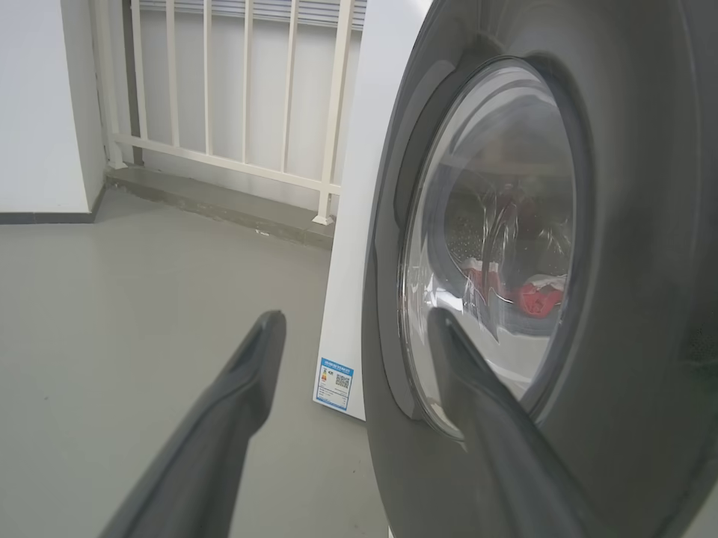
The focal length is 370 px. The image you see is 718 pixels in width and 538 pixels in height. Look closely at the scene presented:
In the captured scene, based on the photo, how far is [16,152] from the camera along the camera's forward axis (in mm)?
1272

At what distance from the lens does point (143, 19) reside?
4.755 feet

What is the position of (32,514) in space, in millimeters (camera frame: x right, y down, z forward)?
(-484, 363, 490)

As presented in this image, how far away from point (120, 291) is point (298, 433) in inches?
29.68

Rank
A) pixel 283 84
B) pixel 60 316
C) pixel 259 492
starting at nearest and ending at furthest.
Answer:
pixel 259 492 < pixel 60 316 < pixel 283 84

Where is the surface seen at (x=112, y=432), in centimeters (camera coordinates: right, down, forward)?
(-45.5, 30.3, 64.1)

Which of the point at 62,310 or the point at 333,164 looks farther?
the point at 333,164

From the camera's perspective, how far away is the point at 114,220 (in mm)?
1592

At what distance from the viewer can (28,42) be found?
1.16 m

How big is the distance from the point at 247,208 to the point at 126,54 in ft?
2.59

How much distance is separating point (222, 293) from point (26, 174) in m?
0.91

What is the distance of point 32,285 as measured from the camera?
3.416ft

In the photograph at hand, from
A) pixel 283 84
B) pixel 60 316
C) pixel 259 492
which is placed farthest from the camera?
pixel 283 84

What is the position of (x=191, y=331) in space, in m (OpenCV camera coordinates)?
(-0.443, 0.170, 0.953)

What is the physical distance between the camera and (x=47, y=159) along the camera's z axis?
1320 mm

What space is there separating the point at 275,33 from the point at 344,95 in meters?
0.35

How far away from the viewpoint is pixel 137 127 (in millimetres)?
1655

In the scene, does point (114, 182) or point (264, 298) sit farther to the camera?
point (114, 182)

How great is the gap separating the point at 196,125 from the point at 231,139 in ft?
0.55

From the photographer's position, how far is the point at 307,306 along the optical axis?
1.16 meters

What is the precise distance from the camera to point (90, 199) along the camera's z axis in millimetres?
1470

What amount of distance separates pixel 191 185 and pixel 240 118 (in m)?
0.47

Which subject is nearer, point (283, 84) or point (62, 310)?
point (62, 310)
